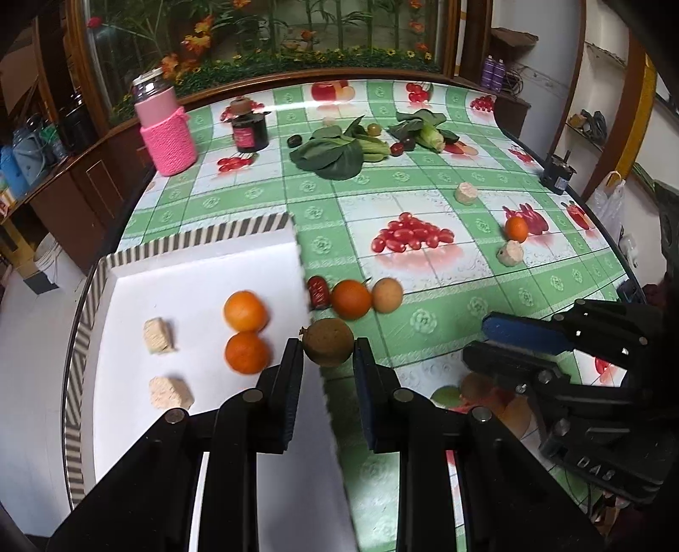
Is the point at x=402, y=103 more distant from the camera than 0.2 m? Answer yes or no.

Yes.

